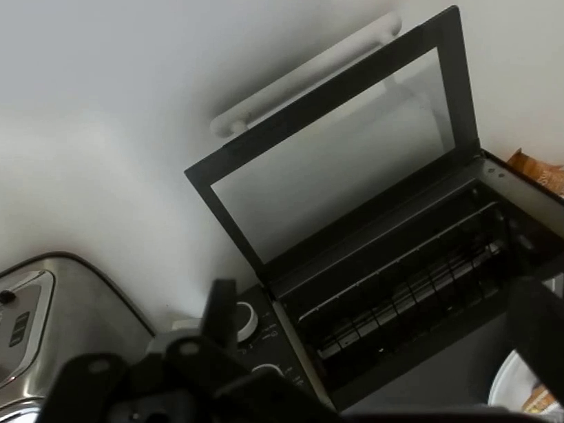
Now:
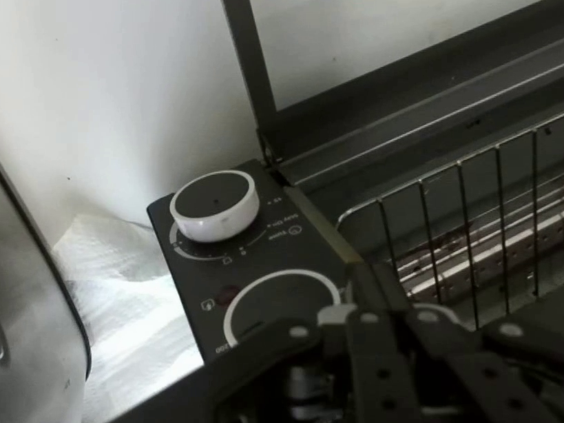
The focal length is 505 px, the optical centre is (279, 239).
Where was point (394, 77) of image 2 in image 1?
[326, 233]
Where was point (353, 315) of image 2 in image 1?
on the gripper
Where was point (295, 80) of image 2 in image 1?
[274, 241]
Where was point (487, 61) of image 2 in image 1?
[382, 211]
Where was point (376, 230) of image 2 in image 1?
[320, 320]
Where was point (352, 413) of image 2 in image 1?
on the gripper
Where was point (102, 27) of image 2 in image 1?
[175, 243]
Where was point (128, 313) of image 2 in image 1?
hidden
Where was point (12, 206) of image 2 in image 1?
[145, 327]
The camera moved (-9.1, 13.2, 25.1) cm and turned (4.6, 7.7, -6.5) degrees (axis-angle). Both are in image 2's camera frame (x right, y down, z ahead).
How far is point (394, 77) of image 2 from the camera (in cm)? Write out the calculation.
Match in image 1: (326, 233)
Lens distortion: small
Without the rotation = (326, 233) rotated by (-4.6, -7.7, 6.5) degrees = (256, 275)
Shift in y = 275 - 77 = 198 px
Pixels from centre = 275 - 239 = 36 px
Depth = (focal length * move down - pixels from centre * move ahead) / shift = (505 * 13.2 - 36 * 25.1) / 198 = (6666 - 903.6) / 198 = 5762.4 / 198 = 29.1 cm
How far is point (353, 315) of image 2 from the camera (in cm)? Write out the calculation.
Match in image 1: it moves with the camera, so can't triangulate
Estimated depth ≈ 12.9 cm
